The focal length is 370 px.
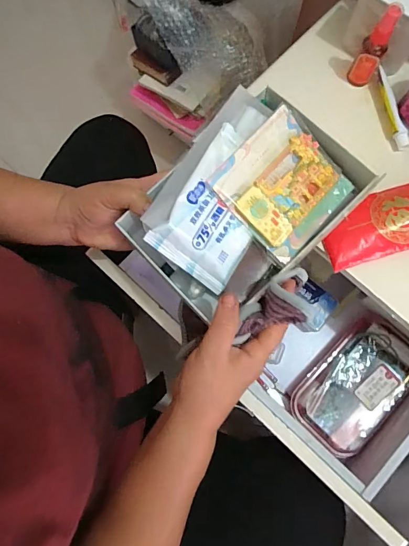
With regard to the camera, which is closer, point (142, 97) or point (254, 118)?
point (254, 118)

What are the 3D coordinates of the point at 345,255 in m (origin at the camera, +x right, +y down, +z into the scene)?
(0.162, -0.020, 0.432)

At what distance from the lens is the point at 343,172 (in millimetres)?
347

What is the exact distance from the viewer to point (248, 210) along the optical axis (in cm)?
31.5

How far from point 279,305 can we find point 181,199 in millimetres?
117

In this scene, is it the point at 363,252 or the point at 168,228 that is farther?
the point at 363,252

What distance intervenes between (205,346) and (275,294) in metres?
0.068

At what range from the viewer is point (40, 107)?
1.111 m

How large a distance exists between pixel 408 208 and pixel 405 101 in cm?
14.4

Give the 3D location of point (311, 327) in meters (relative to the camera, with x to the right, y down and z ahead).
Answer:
(0.156, 0.079, 0.547)

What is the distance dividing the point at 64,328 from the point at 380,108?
0.459 meters

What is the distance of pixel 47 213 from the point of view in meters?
0.364

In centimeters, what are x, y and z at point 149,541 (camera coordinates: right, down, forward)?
(-4.4, 21.3, 29.8)

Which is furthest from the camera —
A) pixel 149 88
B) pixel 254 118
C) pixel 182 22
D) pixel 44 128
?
pixel 44 128

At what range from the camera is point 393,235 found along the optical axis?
0.424 meters

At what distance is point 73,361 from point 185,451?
12.3cm

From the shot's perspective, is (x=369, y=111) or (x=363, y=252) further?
(x=369, y=111)

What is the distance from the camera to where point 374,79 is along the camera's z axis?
480 mm

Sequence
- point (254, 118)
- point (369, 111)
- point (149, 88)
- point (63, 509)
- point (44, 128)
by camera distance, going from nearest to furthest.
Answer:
point (63, 509) < point (254, 118) < point (369, 111) < point (149, 88) < point (44, 128)

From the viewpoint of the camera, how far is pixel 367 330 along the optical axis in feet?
1.766

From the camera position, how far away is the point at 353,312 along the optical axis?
555mm

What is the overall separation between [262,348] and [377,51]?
0.379 m

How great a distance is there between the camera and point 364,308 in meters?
0.548
